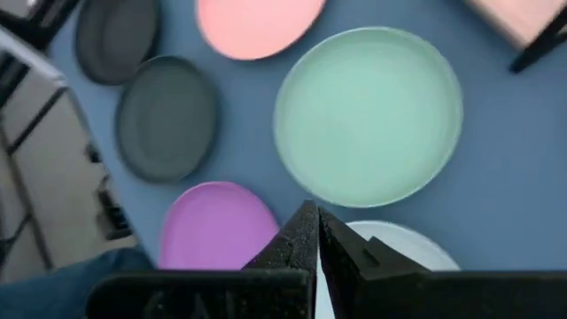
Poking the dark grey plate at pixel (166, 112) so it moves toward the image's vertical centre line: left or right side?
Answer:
Left.
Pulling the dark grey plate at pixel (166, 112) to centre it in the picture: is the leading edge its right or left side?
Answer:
Right.
